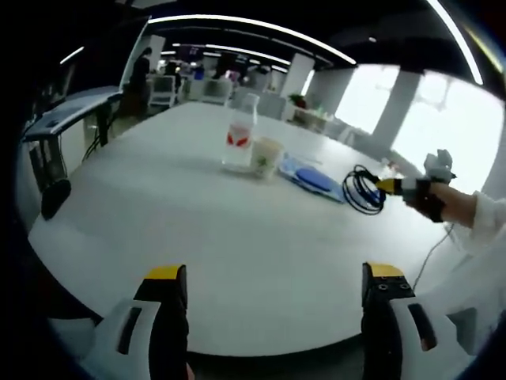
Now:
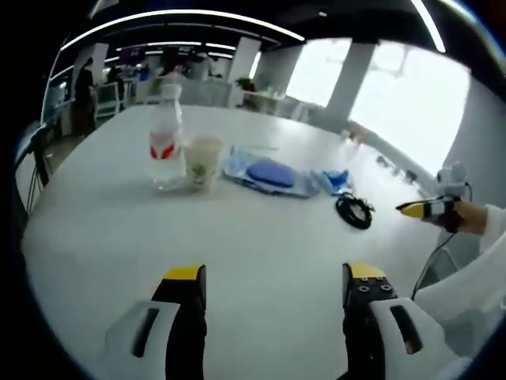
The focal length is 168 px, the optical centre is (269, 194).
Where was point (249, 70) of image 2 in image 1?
[302, 87]
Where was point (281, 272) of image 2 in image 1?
[312, 245]
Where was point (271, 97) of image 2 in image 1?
[321, 117]
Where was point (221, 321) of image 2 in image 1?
[261, 265]
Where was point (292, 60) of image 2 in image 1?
[343, 83]
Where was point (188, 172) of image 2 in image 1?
[252, 161]
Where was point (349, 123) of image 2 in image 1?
[391, 152]
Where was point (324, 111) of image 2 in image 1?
[369, 138]
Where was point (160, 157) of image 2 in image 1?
[236, 144]
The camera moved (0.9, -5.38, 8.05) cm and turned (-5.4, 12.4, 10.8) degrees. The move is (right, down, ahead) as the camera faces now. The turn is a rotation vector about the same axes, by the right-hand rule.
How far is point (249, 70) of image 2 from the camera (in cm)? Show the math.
Match in image 1: (302, 87)
Lens distortion: too large to triangulate
Estimated depth ~ 426.3 cm
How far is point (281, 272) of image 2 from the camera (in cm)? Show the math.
Match in image 1: (312, 245)
Lens distortion: too large to triangulate
Estimated depth ~ 20.7 cm
